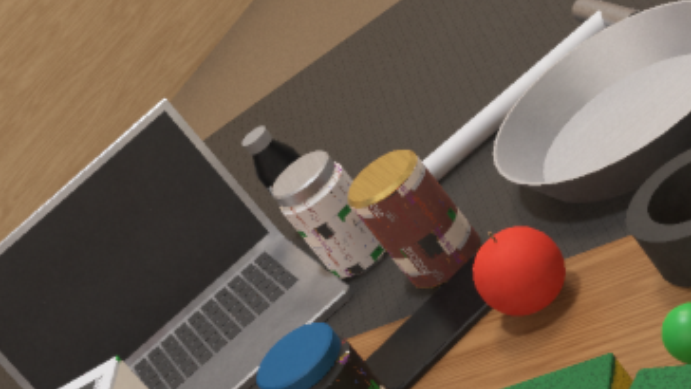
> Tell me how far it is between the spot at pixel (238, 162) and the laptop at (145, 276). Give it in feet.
approx. 1.1 ft
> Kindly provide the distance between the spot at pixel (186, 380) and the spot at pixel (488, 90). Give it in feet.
approx. 1.5 ft
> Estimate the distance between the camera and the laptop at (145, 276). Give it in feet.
approx. 5.5 ft
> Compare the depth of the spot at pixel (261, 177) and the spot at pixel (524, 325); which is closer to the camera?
the spot at pixel (524, 325)
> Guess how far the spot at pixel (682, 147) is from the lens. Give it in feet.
approx. 4.4 ft
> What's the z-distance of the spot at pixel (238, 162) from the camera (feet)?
approx. 6.5 ft
